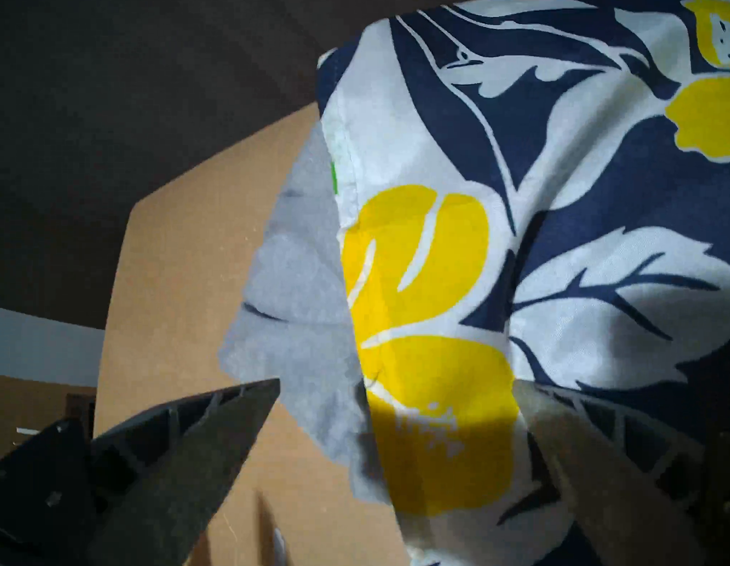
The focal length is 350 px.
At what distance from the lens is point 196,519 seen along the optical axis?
68mm

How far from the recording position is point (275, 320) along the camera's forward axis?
0.648 ft

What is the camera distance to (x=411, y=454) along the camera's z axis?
111 millimetres

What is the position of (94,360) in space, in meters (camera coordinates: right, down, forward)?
(-0.950, 0.267, 1.150)

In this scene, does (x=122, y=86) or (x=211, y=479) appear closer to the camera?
(x=211, y=479)

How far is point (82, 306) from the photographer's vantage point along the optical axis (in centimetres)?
162.6

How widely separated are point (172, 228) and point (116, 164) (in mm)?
1118

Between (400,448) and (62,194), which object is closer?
(400,448)

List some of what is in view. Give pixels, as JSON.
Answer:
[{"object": "navy-white floral shorts", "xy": [588, 256]}]

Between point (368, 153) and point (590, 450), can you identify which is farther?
point (368, 153)

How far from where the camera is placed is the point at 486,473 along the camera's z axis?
0.10 metres

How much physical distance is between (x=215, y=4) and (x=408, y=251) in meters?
0.87

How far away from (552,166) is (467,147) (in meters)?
0.03

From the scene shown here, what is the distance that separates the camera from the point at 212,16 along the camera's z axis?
0.70 metres

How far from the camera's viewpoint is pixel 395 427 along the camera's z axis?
114 mm

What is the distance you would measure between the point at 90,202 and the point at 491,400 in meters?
1.88

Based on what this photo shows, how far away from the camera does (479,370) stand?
11.1 centimetres

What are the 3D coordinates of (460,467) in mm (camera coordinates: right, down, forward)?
(30, 60, 107)
